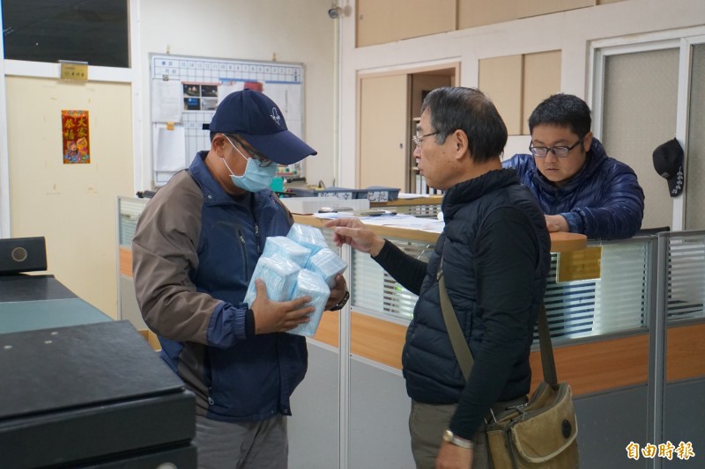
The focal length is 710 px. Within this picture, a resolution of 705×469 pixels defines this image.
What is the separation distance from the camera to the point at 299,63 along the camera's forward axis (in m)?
6.37

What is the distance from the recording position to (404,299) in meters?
2.29

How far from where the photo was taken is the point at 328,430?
267 cm

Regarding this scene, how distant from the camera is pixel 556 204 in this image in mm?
2232

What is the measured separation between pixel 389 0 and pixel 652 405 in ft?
14.7

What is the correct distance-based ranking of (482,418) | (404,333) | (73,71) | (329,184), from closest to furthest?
(482,418) < (404,333) < (73,71) < (329,184)

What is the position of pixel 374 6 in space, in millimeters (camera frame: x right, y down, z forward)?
(189, -1995, 6176)

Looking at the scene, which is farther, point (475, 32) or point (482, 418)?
point (475, 32)

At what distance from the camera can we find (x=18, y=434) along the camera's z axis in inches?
17.3

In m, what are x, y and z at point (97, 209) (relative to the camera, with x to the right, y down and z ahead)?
(-1.98, -0.19, 5.48)

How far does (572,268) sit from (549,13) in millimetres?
3075

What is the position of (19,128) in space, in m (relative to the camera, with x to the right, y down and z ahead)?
(-2.42, -0.77, 5.15)

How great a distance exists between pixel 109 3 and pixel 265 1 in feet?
4.37

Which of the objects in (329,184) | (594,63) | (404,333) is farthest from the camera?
(329,184)

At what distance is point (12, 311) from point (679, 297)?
7.25 feet

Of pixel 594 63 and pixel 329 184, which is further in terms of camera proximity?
pixel 329 184

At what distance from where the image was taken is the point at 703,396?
251cm

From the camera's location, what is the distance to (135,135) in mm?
5621

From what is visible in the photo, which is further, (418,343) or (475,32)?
(475,32)

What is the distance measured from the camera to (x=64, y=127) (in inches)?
209

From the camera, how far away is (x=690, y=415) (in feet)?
8.09

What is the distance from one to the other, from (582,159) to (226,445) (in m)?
1.33

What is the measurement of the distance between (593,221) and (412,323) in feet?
2.56
